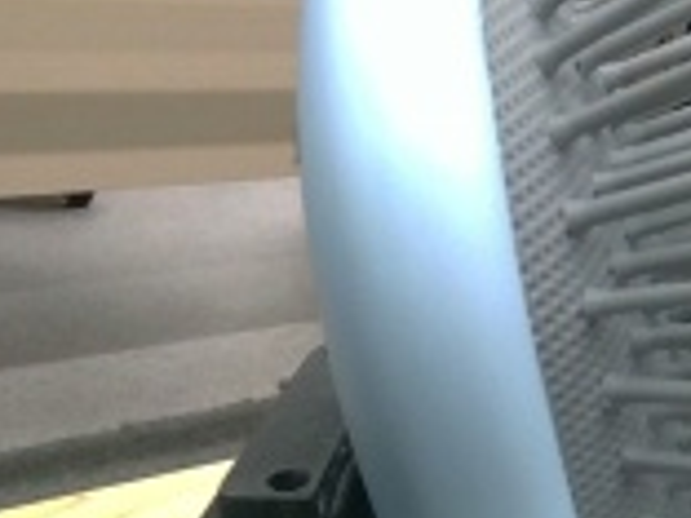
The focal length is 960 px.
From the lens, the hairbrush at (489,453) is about 0.07 metres away.
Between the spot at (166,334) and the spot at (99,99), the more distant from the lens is the spot at (166,334).
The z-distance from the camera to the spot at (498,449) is 0.07 metres.
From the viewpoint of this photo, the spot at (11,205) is 2.05 metres away.
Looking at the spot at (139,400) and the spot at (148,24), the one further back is the spot at (139,400).
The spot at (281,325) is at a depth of 1.69 metres.
